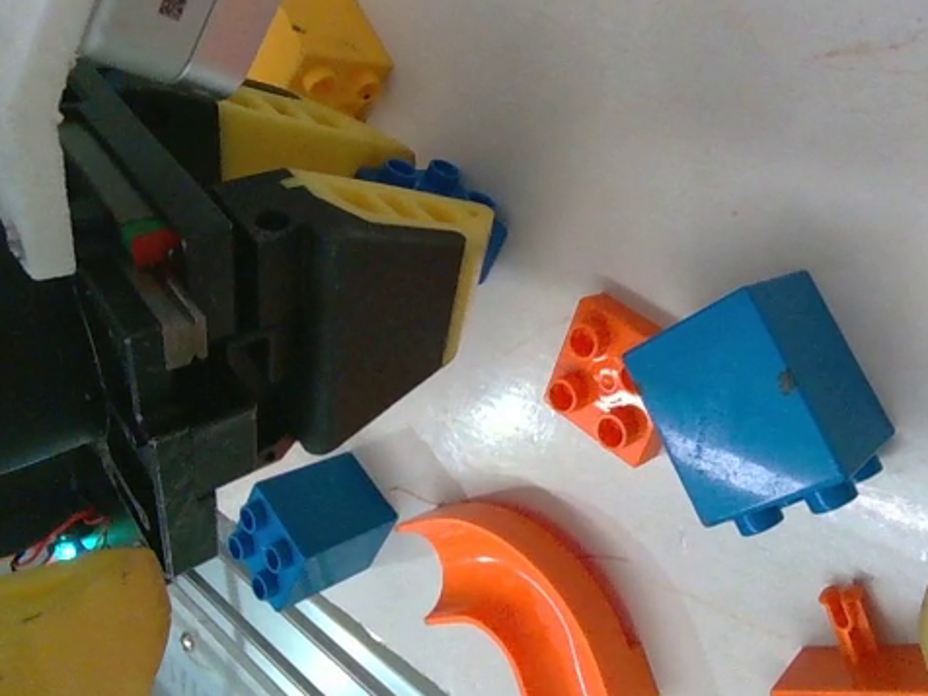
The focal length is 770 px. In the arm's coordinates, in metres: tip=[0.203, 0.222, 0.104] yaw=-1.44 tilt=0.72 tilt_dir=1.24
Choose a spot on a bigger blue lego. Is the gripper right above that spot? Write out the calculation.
Bigger blue lego: at (763, 400)
Going straight down, the gripper lands at: (752, 455)
Offset right in the image ≈ 0.001 m
Offset up in the image ≈ 0.010 m
Image right, in the arm's axes = (cos(yaw), sin(yaw)) = (cos(-1.44), sin(-1.44)) = (0.130, -0.991)
Image up, in the arm's axes = (-sin(yaw), cos(yaw)) = (0.991, 0.130)
Move = offset right × image right + offset up × image up = 0.001 × (0.130, -0.991) + 0.010 × (0.991, 0.130) = (0.010, 0.000) m
Target = tip + move = (0.203, 0.222) + (0.010, 0.000) = (0.213, 0.222) m
Length of the move = √(0.010² + 0.000²) = 0.010 m
Lined up (within 0.02 m)? 0.010 < 0.02, so yes
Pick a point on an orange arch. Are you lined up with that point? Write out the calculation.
Orange arch: at (529, 611)
Going straight down, the gripper lands at: (752, 455)
Offset right in the image ≈ -0.071 m
Offset up in the image ≈ -0.068 m
Image right, in the arm's axes = (cos(yaw), sin(yaw)) = (cos(-1.44), sin(-1.44)) = (0.130, -0.991)
Image up, in the arm's axes = (-sin(yaw), cos(yaw)) = (0.991, 0.130)
Move = offset right × image right + offset up × image up = -0.071 × (0.130, -0.991) + (-0.068) × (0.991, 0.130) = (-0.077, 0.062) m
Target = tip + move = (0.203, 0.222) + (-0.077, 0.062) = (0.126, 0.284) m
Length of the move = √((-0.077)² + 0.062²) = 0.099 m
Lined up (within 0.02 m)? 0.099 ≥ 0.02, so no
